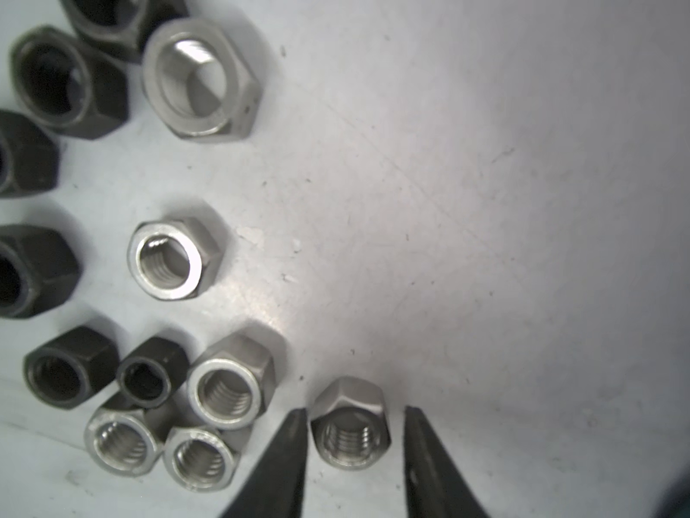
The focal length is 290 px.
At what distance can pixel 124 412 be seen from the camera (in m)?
0.094

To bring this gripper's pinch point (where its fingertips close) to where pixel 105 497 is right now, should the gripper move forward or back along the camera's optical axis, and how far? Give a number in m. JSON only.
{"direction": "forward", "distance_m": 0.020}

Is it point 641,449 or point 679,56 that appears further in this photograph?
point 641,449

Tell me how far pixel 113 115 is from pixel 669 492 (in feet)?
0.697

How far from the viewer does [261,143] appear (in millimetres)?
82

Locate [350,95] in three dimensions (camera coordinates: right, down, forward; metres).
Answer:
(0.002, -0.041, 0.078)

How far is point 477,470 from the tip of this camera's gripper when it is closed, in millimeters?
48

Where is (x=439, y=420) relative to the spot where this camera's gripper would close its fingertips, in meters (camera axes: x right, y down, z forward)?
(0.028, 0.001, 0.003)

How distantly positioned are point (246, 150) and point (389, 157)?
4.1 centimetres

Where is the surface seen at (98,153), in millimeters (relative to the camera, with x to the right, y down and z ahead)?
(-70, -28, 86)

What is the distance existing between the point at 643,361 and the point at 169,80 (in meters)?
0.159

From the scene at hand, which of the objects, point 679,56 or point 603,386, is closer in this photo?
point 679,56

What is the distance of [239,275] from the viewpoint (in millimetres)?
92

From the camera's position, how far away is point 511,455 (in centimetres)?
10.0

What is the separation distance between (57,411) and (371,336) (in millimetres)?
115

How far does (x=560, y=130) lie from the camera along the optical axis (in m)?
0.077

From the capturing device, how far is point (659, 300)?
0.085 meters

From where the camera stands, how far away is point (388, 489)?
10.6cm

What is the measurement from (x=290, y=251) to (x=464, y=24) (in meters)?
0.073

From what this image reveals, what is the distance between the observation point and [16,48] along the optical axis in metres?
0.072

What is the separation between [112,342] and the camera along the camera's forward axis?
0.326 ft

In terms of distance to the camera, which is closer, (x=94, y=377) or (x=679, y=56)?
(x=679, y=56)

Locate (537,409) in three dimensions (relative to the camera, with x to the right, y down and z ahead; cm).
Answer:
(6.5, 4.7, 9.5)

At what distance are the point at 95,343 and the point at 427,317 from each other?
4.15 inches

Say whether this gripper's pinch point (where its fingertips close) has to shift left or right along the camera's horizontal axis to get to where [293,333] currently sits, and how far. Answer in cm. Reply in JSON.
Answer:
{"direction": "left", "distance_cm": 2.1}
